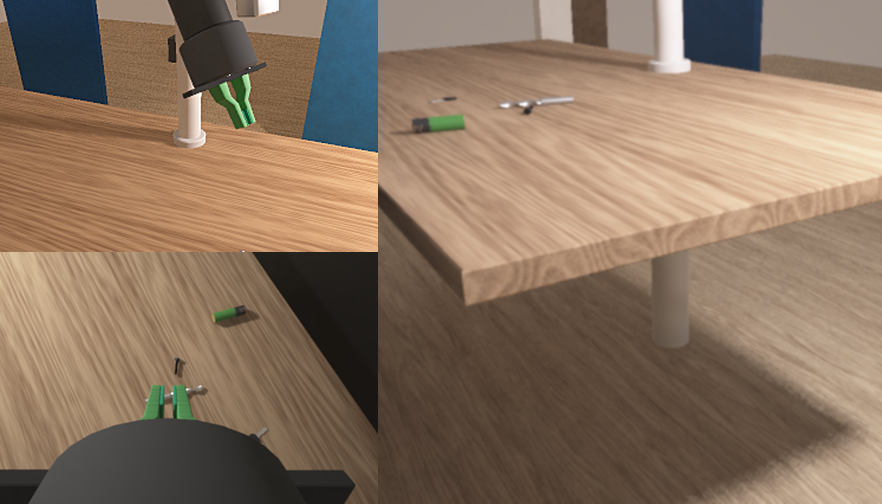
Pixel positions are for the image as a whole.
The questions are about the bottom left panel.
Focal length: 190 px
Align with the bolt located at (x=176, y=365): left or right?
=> Right, no doubt.
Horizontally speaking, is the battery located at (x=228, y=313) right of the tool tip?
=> Yes
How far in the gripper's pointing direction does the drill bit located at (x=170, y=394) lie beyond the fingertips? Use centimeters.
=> 22.9 centimeters forward.
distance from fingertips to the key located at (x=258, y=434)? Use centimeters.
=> approx 34.7 centimeters
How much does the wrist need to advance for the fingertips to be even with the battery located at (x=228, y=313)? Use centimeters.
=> 30.9 centimeters more.
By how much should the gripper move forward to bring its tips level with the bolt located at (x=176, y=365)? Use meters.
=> 0.262 meters along the approach axis.
